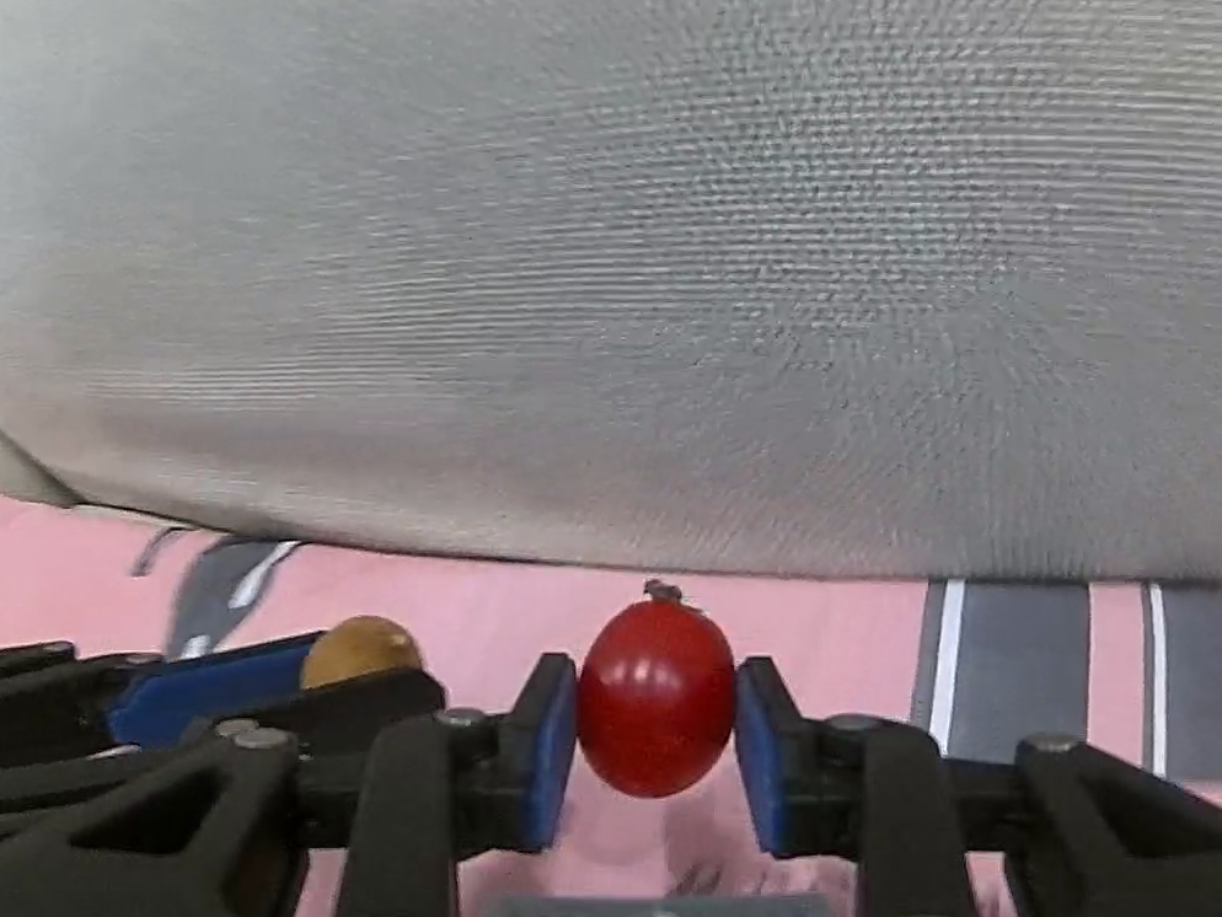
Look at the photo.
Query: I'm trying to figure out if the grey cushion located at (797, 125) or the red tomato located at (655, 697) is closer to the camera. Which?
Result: That's the red tomato.
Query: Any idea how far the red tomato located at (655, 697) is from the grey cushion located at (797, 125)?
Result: Looks like 10.6 cm.
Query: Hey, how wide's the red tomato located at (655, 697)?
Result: About 2.7 cm across.
